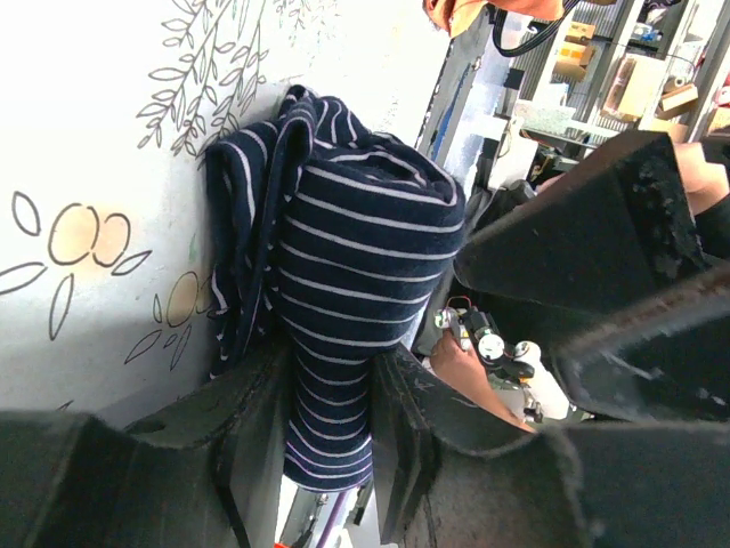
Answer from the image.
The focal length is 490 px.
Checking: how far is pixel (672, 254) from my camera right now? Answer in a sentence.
From the look of it, pixel (672, 254) is 165 millimetres from the camera.
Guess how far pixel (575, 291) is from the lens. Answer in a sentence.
The distance between the camera and pixel (575, 291) comes out to 165 millimetres.
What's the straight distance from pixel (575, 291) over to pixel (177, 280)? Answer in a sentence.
Taking depth into account, pixel (575, 291) and pixel (177, 280) are 126 millimetres apart.
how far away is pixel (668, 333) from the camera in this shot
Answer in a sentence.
The distance between the camera and pixel (668, 333) comes out to 90 millimetres.
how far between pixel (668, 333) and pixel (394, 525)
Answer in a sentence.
The direct distance between pixel (668, 333) and pixel (394, 525) works out to 59 millimetres.
